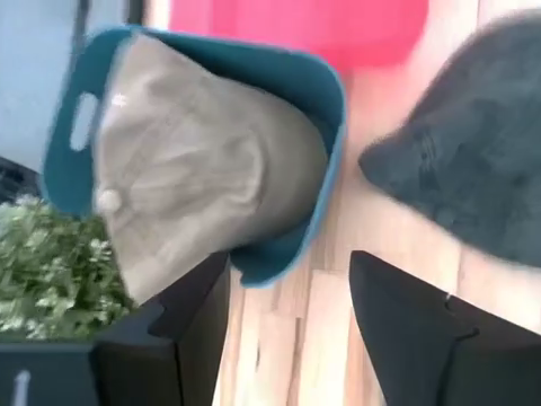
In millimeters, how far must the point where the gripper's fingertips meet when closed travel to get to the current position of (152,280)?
175

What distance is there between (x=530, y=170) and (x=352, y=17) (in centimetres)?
23.1

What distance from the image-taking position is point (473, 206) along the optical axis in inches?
13.35

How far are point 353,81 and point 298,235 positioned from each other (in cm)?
17.1

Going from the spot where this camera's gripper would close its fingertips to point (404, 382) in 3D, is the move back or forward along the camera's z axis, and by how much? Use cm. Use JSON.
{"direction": "back", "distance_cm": 3.4}

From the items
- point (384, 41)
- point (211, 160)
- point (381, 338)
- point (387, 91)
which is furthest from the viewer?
point (387, 91)

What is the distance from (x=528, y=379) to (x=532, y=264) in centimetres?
30.7

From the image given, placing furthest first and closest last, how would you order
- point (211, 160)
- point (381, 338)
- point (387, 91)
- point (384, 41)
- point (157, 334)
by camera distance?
1. point (387, 91)
2. point (384, 41)
3. point (211, 160)
4. point (381, 338)
5. point (157, 334)

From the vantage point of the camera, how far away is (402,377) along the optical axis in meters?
0.076

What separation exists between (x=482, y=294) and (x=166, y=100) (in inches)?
12.45

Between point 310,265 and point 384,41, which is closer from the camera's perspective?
point 384,41

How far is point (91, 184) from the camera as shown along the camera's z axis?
1.287 ft

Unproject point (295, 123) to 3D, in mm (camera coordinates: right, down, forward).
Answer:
(23, -72, 335)

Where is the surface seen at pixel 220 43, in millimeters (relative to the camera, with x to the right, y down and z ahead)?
(-42, -134, 305)

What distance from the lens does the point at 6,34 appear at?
1.789 metres

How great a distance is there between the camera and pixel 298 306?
38.1 cm

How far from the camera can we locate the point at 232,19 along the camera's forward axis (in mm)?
435

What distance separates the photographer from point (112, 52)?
0.369 meters

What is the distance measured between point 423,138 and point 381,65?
0.109 meters

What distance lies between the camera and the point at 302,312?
1.241ft

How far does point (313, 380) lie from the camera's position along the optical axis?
36.8 centimetres

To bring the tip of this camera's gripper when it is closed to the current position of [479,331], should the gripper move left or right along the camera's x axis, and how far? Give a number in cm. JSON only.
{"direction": "right", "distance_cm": 2.8}

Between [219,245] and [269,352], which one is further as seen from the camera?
[269,352]

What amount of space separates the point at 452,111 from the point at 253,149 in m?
0.170

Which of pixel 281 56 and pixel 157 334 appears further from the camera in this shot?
pixel 281 56

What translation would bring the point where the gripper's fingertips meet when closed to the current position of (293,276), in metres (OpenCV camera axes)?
(0.017, 0.057, 0.275)

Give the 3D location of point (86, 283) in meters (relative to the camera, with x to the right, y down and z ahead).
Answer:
(-0.146, 0.064, 0.282)
